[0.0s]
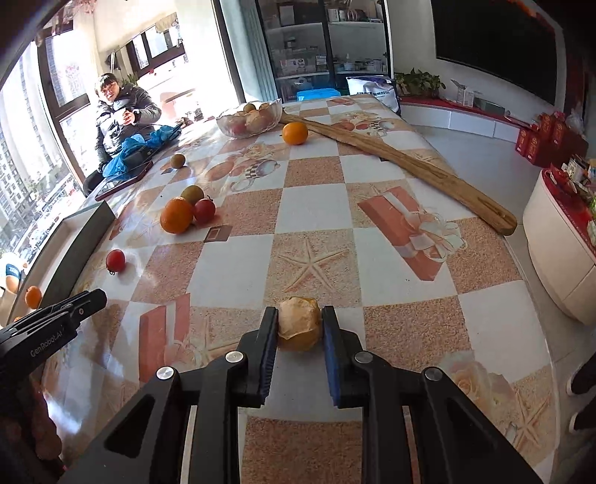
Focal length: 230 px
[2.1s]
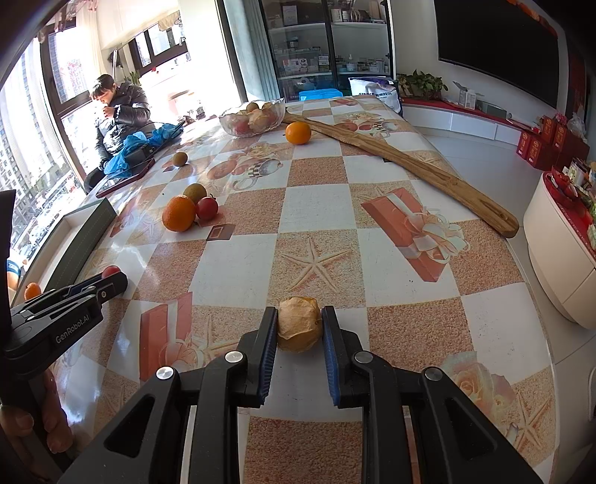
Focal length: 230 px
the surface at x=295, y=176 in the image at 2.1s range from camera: 23.6 cm
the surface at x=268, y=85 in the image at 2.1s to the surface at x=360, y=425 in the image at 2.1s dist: 173.8 cm
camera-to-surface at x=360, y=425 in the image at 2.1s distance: 8.6 cm
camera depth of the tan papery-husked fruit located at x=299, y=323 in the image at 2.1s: 9.9 cm
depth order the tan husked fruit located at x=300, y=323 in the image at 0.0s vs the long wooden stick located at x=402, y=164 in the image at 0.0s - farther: The long wooden stick
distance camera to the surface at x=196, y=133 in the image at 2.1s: 46.8 cm
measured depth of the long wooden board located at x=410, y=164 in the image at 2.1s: 20.6 cm
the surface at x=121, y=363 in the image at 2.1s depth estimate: 11.8 cm
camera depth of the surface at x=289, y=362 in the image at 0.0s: 11.5 cm
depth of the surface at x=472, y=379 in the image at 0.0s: 8.4 cm
